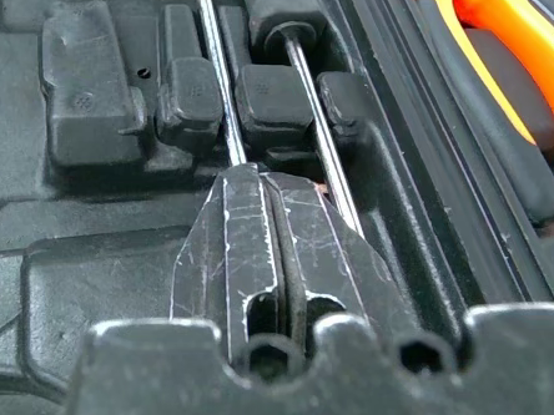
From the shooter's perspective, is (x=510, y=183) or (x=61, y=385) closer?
(x=61, y=385)

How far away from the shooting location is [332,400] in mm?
46

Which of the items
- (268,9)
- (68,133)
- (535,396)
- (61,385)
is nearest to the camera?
(535,396)

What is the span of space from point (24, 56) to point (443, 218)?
0.406 feet

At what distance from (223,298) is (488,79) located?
0.387 ft

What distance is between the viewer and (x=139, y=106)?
0.391 ft

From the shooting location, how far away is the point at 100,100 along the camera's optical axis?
117 mm

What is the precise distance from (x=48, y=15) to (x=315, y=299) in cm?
13.2

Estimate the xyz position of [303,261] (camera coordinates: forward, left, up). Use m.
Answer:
(0.068, -0.004, -0.007)

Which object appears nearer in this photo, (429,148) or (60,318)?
(60,318)

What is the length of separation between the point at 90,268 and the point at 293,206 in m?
0.048

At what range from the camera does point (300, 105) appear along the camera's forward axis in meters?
0.133

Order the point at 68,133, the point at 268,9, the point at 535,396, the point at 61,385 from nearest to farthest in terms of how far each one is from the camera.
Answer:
the point at 535,396 → the point at 61,385 → the point at 68,133 → the point at 268,9

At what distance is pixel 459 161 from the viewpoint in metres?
0.135

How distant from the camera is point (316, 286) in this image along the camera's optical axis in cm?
6.5

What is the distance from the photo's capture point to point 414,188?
130 mm

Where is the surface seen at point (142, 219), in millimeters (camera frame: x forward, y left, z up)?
(123, 34, -3)

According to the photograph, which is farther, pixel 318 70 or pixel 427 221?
pixel 318 70

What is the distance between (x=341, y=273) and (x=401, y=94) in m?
0.086

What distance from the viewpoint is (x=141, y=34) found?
141 mm

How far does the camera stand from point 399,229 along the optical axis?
0.127 metres

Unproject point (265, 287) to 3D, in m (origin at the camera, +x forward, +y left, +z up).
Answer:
(0.065, 0.002, -0.010)

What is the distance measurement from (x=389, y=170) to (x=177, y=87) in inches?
2.33
